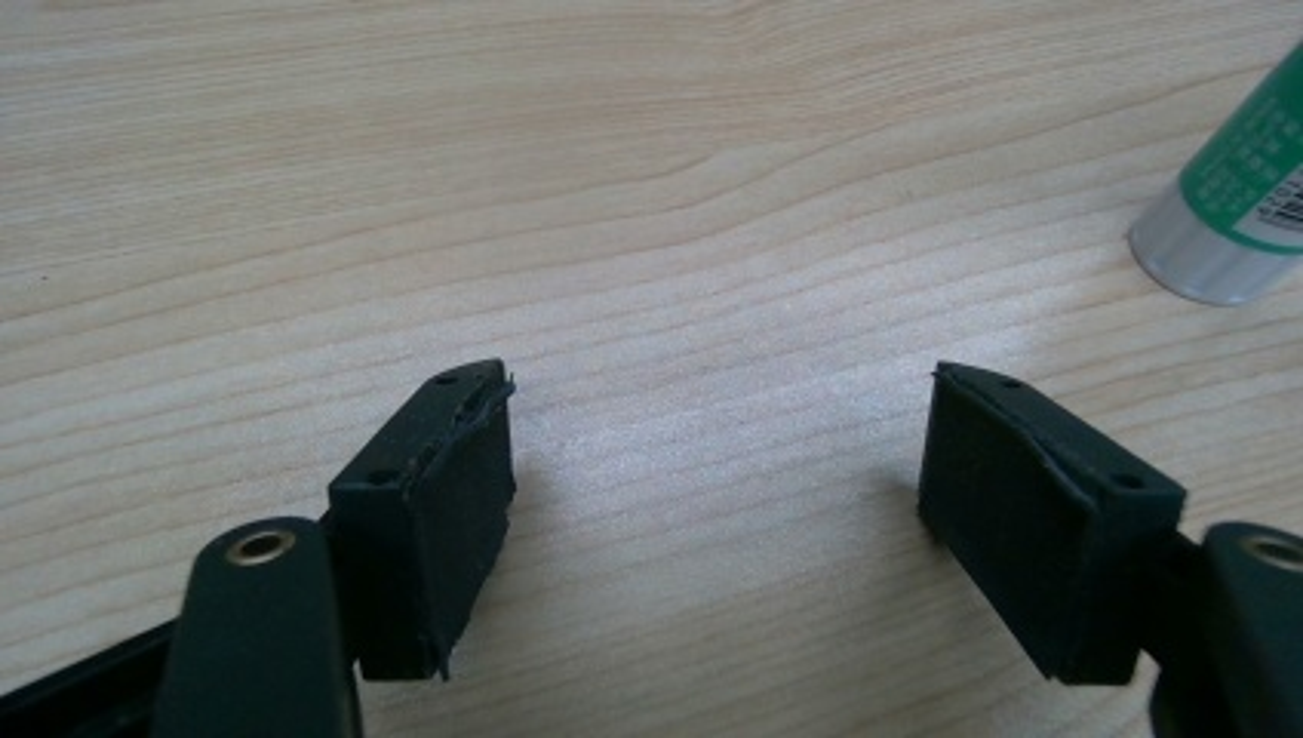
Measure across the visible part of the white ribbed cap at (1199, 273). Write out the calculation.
Actual size ≈ 1.3 cm
Edge pixels: (1185, 298), (1221, 237)
Apparent size = √((1221 - 1185)² + (298 - 237)²) = 71 px
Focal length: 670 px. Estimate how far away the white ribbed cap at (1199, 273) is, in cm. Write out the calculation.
Distance from the camera = focal length × actual size / apparent size = 670 × 1.3 / 71 = 12.3 cm
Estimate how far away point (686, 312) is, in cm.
12.4
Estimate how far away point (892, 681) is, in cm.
9.3
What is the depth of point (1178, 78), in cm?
15.7
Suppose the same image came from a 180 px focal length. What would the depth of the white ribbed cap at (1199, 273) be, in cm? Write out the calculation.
Distance from the camera = focal length × actual size / apparent size = 180 × 1.3 / 71 = 3.3 cm
